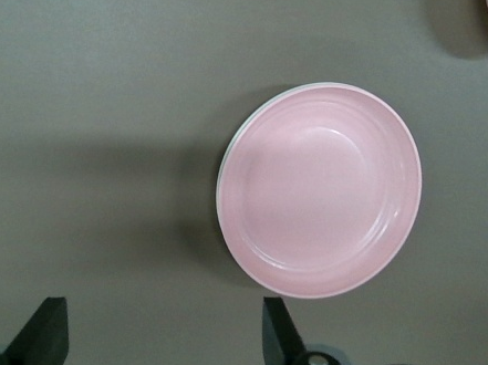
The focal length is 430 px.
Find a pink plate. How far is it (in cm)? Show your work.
Position in the image: (319, 179)
Opposite edges: (319, 83), (319, 296)
Size in pixels = 296 − 83 = 213 px
Physical size ≈ 20.6 cm
Distance from the camera = focal length × physical size ÷ size in pixels = 430 × 20.6 ÷ 213 = 41.6 cm
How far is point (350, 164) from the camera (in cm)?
40.7
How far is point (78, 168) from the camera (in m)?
0.375
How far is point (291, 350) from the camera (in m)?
0.118
